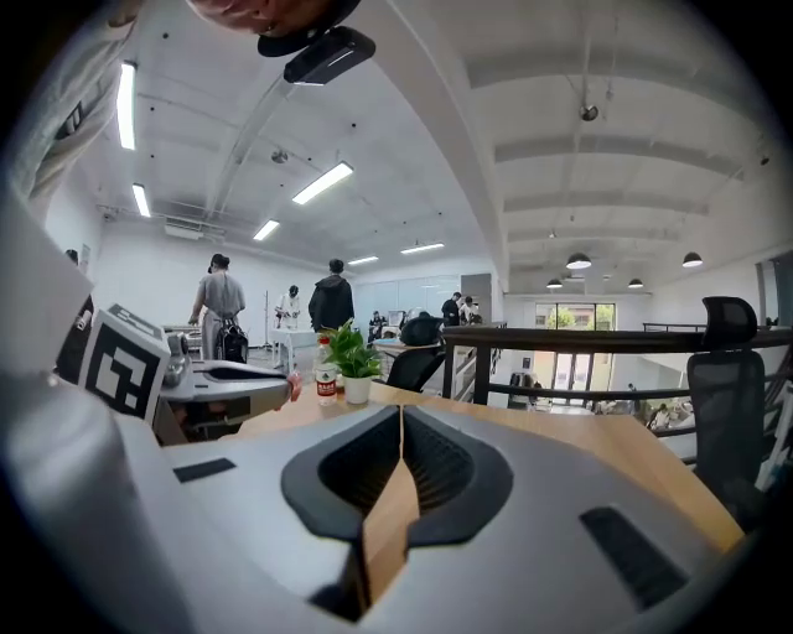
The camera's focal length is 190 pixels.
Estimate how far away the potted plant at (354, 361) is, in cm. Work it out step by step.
Physical span ~ 24.0 cm
Edge pixels: (340, 328), (368, 392)
Span in pixels = sqrt((368 - 340)**2 + (392 - 328)**2) = 70 px
Distance = focal length * physical span / span in pixels = 190 * 24.0 / 70 = 65.1 cm
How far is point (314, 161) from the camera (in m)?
2.524
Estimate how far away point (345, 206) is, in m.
4.047
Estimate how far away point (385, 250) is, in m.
6.600
